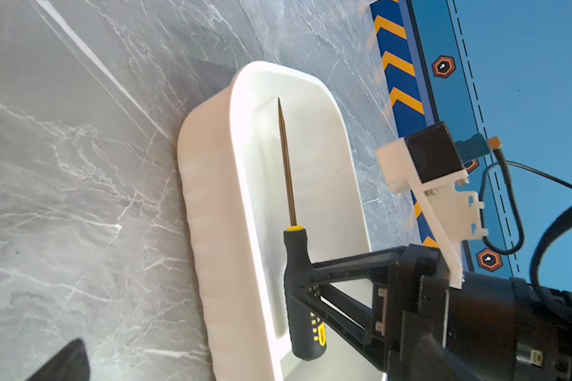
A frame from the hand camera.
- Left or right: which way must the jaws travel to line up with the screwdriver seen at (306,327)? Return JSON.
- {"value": "right"}
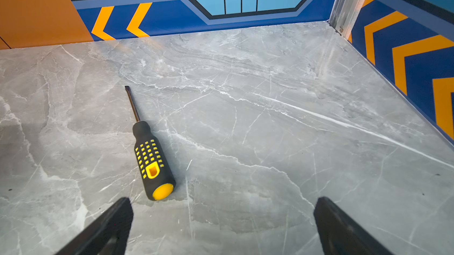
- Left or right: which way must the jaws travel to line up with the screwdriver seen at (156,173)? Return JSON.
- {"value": "left"}
